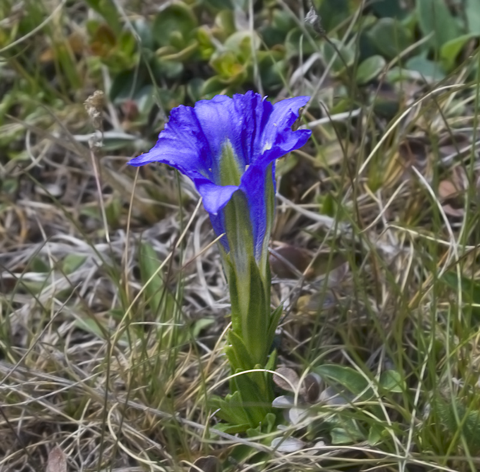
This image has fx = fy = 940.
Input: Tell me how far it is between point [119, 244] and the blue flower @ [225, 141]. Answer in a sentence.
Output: My estimate is 8.8cm.
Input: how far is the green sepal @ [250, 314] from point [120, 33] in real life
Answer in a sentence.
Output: My estimate is 14.3cm.
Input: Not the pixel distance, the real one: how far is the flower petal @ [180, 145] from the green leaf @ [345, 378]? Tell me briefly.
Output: 7.1cm or so.
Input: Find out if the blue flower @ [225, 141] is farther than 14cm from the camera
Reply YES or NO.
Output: YES.
